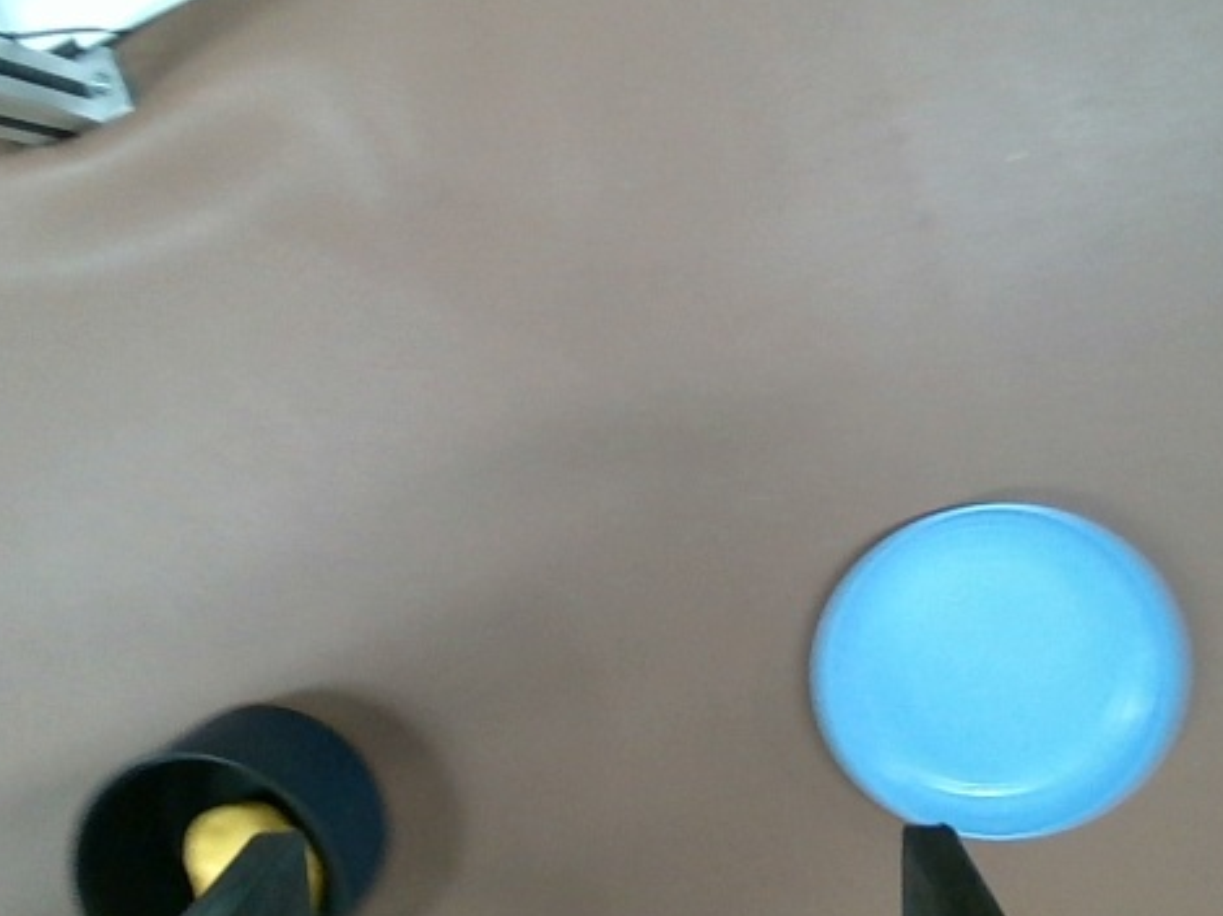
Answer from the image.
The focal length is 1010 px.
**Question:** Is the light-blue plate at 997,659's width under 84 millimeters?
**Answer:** Nope.

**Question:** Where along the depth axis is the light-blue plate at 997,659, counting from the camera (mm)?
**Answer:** 576

